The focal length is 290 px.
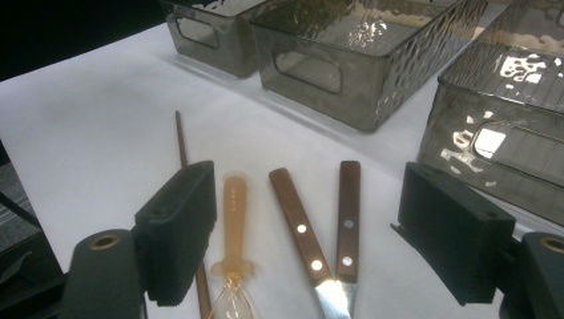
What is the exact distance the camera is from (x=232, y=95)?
34.2 centimetres

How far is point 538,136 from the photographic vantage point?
164 millimetres

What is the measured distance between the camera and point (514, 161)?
7.25 inches

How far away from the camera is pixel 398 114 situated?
287 mm

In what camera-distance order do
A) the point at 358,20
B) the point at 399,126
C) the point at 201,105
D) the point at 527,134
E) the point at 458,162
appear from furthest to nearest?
the point at 358,20
the point at 201,105
the point at 399,126
the point at 458,162
the point at 527,134

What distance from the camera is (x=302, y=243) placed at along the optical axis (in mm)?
188

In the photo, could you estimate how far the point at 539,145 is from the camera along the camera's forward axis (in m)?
0.17

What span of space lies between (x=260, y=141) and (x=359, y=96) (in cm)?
10.0

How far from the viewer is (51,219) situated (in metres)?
0.23

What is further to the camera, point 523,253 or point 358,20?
point 358,20

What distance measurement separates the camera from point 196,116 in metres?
0.32

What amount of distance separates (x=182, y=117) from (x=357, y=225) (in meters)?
0.22

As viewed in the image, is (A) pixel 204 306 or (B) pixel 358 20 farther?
(B) pixel 358 20

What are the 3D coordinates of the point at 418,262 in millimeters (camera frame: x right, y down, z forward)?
(87, 65, 182)

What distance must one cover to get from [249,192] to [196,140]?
92 mm

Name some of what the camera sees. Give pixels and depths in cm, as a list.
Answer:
- amber spoon (234,219): 21.3 cm

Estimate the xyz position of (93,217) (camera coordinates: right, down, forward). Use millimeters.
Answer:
(-152, 47, 233)

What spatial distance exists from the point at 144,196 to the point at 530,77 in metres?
0.41
